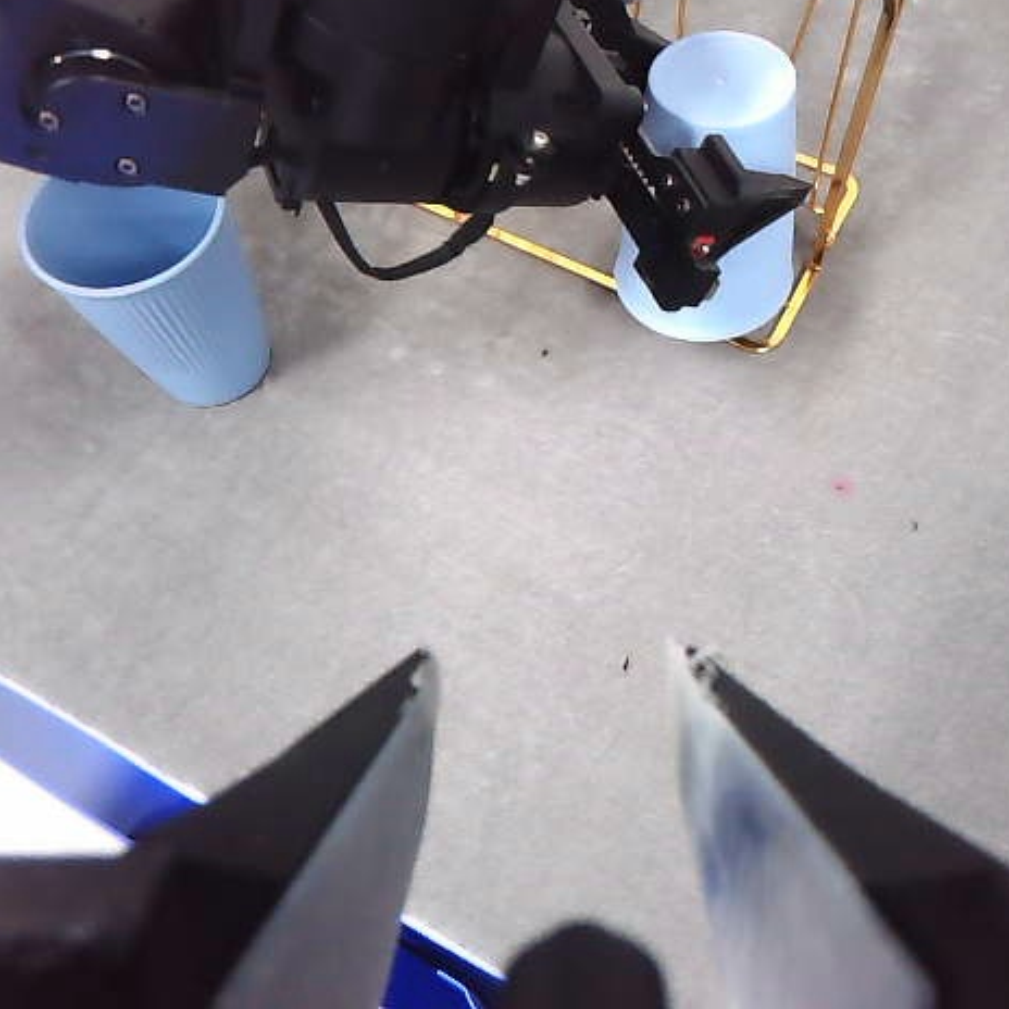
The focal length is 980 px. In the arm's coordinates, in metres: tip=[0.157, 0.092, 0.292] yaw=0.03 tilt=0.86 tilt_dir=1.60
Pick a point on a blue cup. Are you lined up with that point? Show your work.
Blue cup: at (188, 296)
Where the gripper would land if lowered straight down: (559, 894)
Gap right in the picture ~ -0.152 m
Gap up in the picture ~ 0.213 m
Picture right, in the arm's axes = (cos(yaw), sin(yaw)) = (cos(0.03), sin(0.03)) = (1.000, 0.030)
Picture up, in the arm's axes = (-sin(yaw), cos(yaw)) = (-0.030, 1.000)
Move = gap right * picture right + gap up * picture up = -0.152 * (1.000, 0.030) + 0.213 * (-0.030, 1.000) = (-0.158, 0.208) m
New position = tip + move = (0.157, 0.092) + (-0.158, 0.208) = (-0.001, 0.300) m
Length of the move = sqrt((-0.158)**2 + 0.208**2) = 0.261 m
Lined up (within 0.02 m)? 0.261 >= 0.02, so no
